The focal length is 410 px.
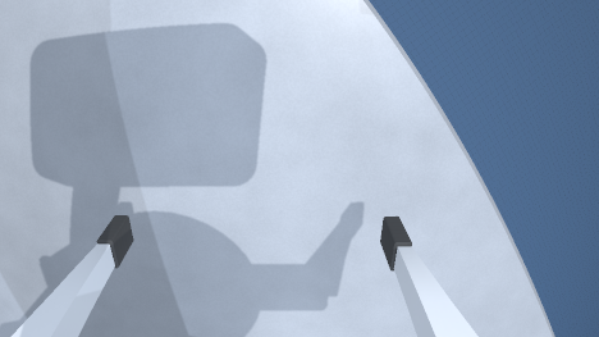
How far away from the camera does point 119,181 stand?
0.150 m

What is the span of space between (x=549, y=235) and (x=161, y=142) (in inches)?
54.42

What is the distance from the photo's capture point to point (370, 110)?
145 mm

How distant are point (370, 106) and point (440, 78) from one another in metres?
0.920

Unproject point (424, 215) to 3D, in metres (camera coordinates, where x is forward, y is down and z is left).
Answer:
(0.163, 0.019, -0.052)

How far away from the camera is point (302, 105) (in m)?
0.144

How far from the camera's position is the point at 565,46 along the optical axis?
3.117 feet

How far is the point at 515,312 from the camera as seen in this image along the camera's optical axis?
0.188m

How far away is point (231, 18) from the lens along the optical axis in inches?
5.16

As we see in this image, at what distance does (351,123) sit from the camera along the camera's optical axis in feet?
0.482

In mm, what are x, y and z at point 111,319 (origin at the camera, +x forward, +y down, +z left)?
(177, 74, 93)

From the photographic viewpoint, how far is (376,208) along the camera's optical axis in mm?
160

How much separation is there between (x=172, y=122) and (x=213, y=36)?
35 millimetres

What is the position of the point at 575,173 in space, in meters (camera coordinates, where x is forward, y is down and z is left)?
(1.097, 0.007, -0.884)

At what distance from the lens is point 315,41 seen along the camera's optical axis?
136 millimetres
